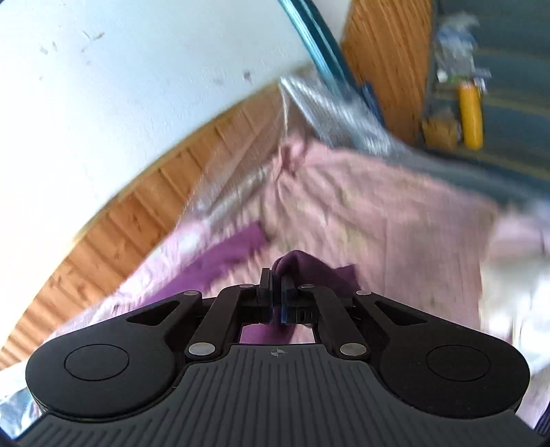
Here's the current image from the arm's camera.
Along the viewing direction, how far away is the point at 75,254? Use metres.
0.531 m.

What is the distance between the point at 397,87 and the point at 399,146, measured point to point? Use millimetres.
586 mm.

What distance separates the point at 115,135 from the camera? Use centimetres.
52.0 cm.

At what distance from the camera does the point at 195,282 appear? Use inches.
18.7 in.

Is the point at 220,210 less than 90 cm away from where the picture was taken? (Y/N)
Y.

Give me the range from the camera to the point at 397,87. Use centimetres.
97.3 cm.

